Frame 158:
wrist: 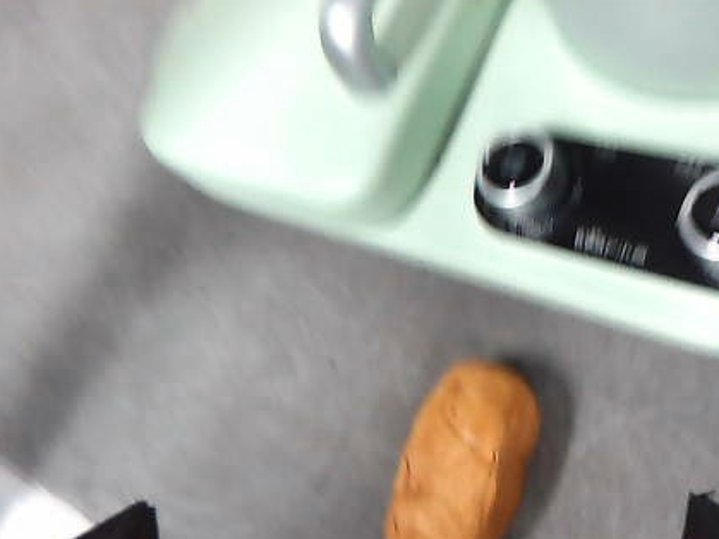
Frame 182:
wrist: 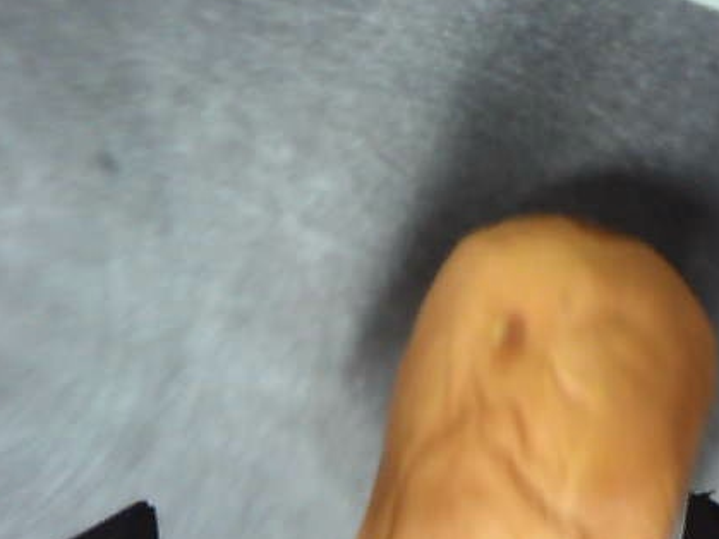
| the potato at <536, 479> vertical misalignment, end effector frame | 0.6 in up |
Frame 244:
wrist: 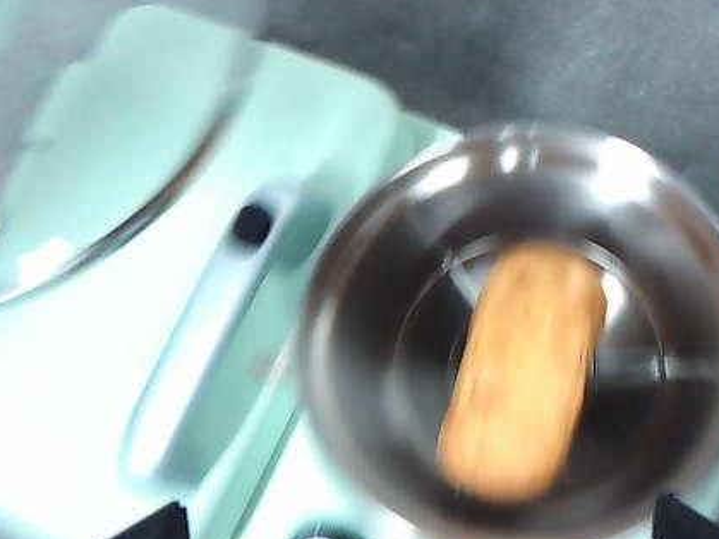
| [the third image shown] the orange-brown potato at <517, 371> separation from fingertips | 5.7 in |
